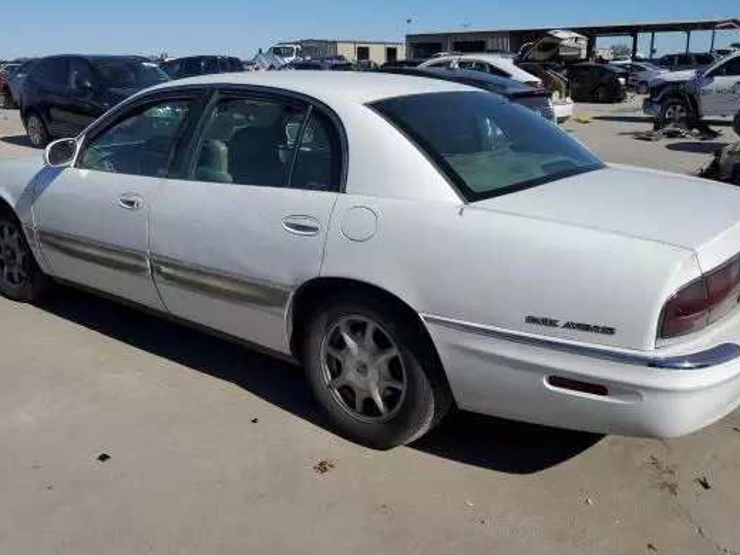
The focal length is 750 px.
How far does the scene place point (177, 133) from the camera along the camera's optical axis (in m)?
3.84

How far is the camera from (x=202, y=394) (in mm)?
3771

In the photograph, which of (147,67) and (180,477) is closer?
(180,477)

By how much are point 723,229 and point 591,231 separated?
52 cm

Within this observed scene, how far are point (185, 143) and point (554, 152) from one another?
1825 millimetres

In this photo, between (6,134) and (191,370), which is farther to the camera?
(6,134)

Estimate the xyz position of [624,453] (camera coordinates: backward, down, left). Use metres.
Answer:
(-3.21, 0.75, -1.08)

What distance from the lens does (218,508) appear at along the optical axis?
286cm

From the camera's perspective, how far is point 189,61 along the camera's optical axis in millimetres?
19664

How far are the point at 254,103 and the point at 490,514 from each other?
7.08 ft

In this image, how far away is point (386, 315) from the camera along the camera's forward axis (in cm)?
296

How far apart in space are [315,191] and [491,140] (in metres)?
0.87

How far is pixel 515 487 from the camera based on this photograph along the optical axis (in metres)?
2.99

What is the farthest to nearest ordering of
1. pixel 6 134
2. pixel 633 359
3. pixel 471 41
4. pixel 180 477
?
pixel 471 41
pixel 6 134
pixel 180 477
pixel 633 359

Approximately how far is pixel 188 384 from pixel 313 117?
154 cm

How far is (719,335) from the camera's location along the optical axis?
2.65m

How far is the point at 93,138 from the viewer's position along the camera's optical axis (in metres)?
4.32

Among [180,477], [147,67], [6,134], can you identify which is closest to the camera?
[180,477]

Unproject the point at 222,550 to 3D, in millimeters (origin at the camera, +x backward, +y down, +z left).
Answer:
(-2622, 950, 514)

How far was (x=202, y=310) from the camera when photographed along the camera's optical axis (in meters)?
3.69

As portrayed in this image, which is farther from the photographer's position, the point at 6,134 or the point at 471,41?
the point at 471,41

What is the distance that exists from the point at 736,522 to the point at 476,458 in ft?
3.26

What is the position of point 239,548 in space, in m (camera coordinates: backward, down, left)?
(-2.63, 0.95, 0.46)
